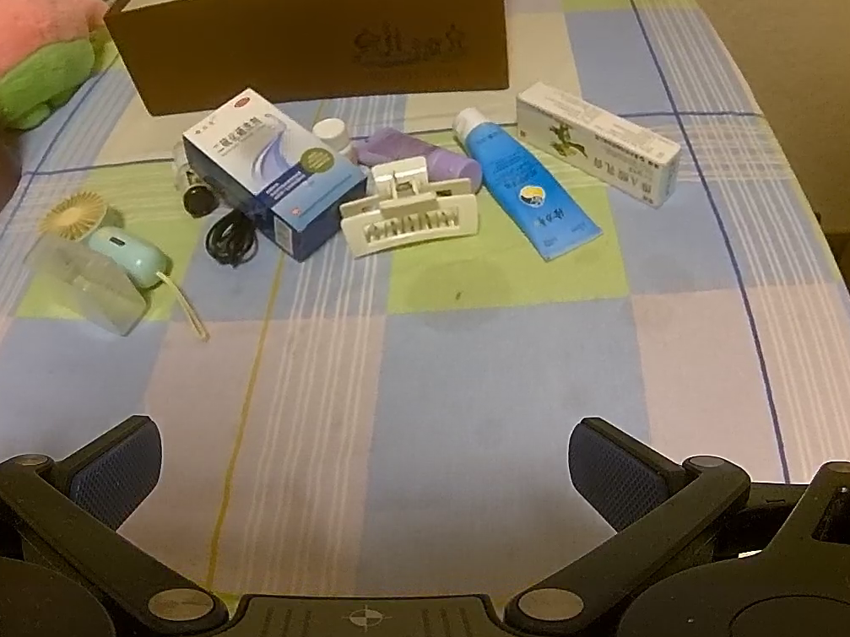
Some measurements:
Wiping the photo from its left edge toward its right edge, which gets reached sooner, the blue tube at x=518, y=180 or the purple tube at x=377, y=146?
=> the purple tube
If the purple tube at x=377, y=146 were pushed directly away from the blue tube at x=518, y=180, would it move to the right or left in the image?
=> left
